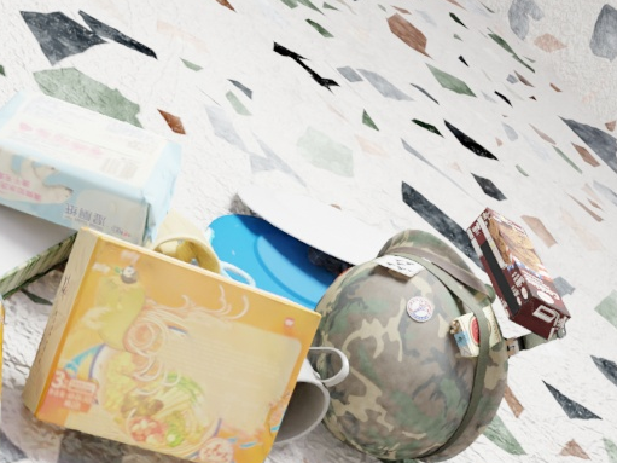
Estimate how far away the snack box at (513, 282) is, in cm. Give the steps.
Edge pixels: (484, 209), (553, 340)
Actual size: about 13.9 cm
Apparent size = sqrt((553 - 484)^2 + (340 - 209)^2) = 148 px
Focal length: about 1110 px
Distance from the camera = focal length * actual size / apparent size = 1110 * 13.9 / 148 = 104.2 cm
